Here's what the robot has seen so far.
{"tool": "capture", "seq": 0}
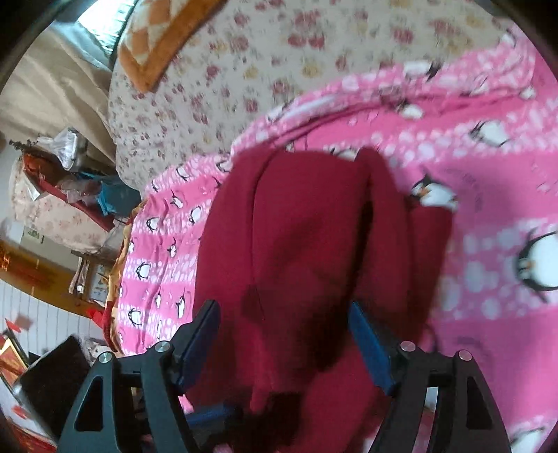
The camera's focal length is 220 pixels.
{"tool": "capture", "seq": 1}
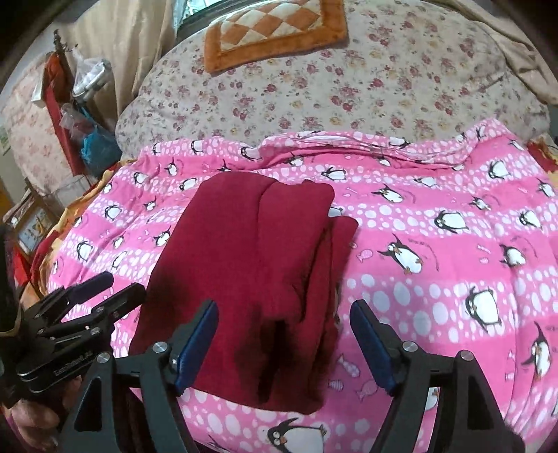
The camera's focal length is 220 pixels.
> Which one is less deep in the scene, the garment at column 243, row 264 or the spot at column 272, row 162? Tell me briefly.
The garment at column 243, row 264 is the nearer one.
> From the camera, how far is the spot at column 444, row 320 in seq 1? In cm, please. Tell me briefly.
Around 15.1 centimeters.
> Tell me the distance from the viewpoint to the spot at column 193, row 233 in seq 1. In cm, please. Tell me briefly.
Around 21.3 centimeters.
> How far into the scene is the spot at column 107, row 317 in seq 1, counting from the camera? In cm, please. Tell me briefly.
It's 10.8 centimeters away.
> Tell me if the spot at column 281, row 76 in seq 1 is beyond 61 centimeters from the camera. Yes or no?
No.
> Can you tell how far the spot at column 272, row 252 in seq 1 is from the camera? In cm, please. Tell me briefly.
17.3 centimeters from the camera.
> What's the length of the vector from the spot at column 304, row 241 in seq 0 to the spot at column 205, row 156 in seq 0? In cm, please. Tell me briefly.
approx 33.5 centimeters
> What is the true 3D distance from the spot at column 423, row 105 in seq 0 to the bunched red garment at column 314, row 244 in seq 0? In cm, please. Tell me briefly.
21.4 centimeters
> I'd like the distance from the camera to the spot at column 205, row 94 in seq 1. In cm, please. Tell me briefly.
Roughly 48.4 centimeters.
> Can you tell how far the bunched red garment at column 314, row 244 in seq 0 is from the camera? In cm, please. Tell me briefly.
Looks like 12.8 centimeters.
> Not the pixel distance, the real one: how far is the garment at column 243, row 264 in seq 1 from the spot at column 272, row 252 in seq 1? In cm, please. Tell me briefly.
approx 2.7 centimeters
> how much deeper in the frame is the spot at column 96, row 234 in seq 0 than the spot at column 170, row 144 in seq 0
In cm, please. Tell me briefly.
by 66.8 centimeters
